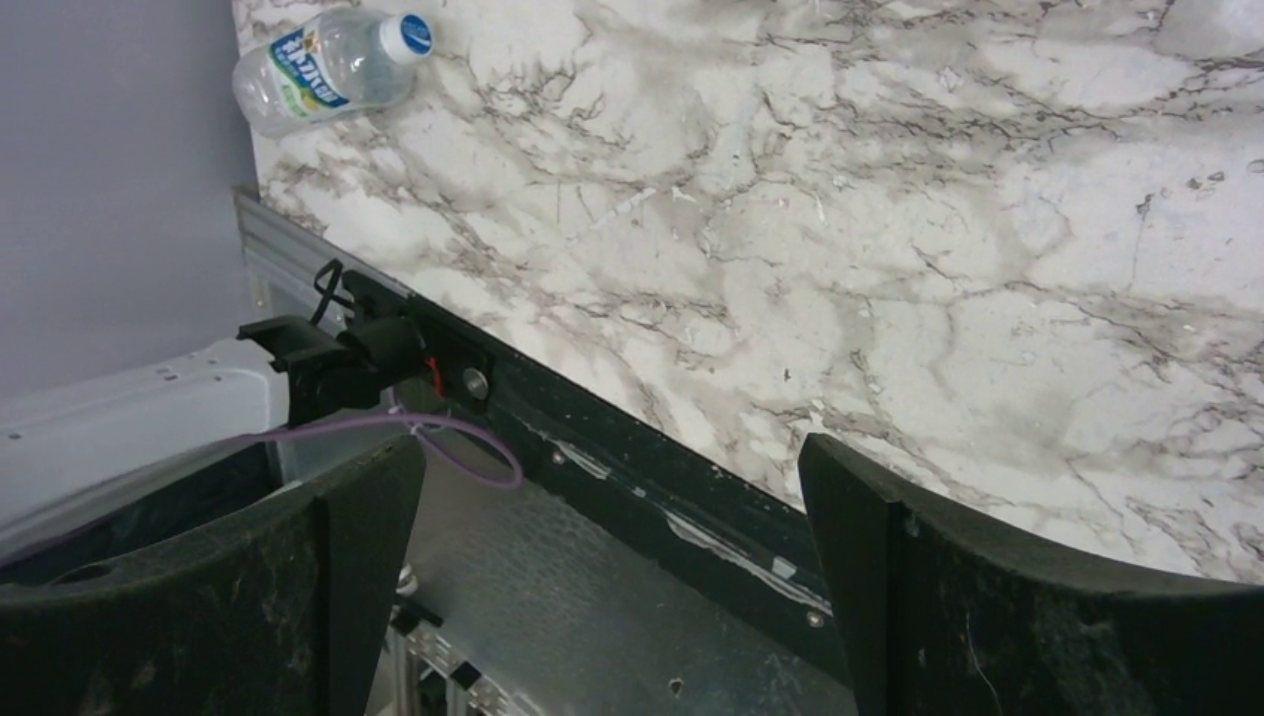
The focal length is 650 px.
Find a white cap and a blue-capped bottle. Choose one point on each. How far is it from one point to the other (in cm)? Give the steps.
White cap: pixel (406, 38), depth ~ 42.1 cm
Blue-capped bottle: pixel (331, 70), depth ~ 44.0 cm
Difference in the image plane ~ 5.9 cm
Depth difference = 44.0 - 42.1 = 1.9 cm
Distance = sqrt(difference in the image plane**2 + depth difference**2) = sqrt(5.9**2 + 1.9**2) = 6.2 cm
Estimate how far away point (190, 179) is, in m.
0.663
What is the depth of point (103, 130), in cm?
58.4
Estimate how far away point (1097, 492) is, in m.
0.329
